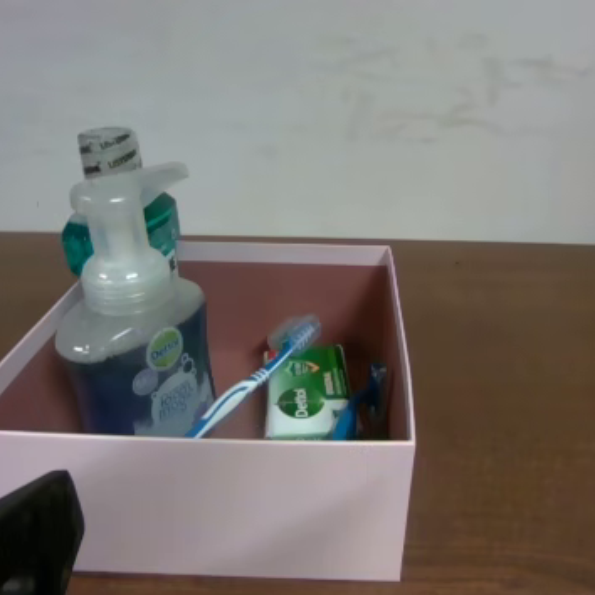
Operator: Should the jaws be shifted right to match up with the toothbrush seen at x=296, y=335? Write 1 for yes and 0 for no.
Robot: 0
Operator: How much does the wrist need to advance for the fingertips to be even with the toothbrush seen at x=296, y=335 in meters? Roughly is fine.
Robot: 0.26m.
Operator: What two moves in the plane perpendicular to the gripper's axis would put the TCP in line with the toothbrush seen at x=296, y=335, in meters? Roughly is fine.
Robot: Left 0.03m; down 0.11m.
